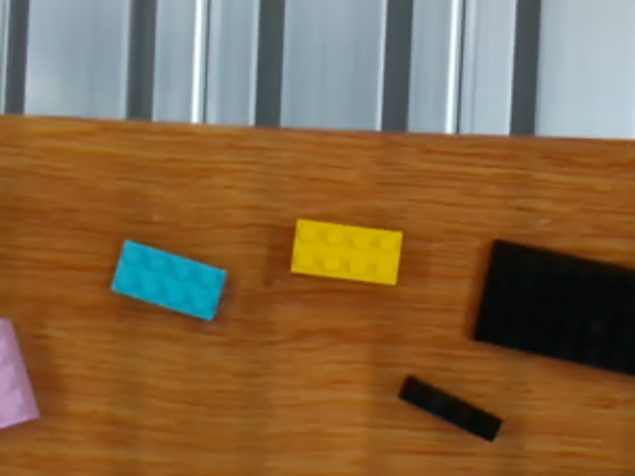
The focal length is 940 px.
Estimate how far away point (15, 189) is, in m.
0.297
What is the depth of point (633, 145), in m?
0.295
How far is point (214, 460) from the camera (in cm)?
29.6
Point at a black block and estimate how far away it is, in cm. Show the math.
Location: (587, 313)
Opposite edges: (574, 362), (597, 262)
Apparent span = sqrt((597 - 574)**2 + (362 - 262)**2) = 103 px
Real span ~ 3.1 cm
Distance = focal length * real span / apparent span = 940 * 3.1 / 103 = 28.3 cm
